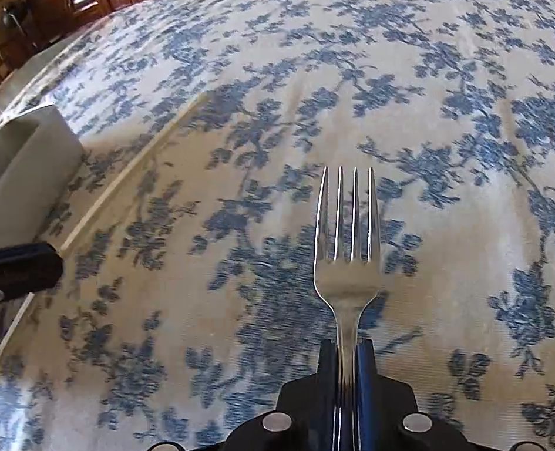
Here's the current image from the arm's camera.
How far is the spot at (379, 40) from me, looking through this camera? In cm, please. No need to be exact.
28 centimeters
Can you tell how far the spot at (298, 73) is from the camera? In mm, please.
262 millimeters
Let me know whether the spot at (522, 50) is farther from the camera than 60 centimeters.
No
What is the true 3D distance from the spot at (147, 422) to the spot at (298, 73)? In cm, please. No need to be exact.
25 centimeters
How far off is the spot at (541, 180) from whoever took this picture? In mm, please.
153 millimeters
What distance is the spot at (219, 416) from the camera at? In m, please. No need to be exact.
0.13 meters
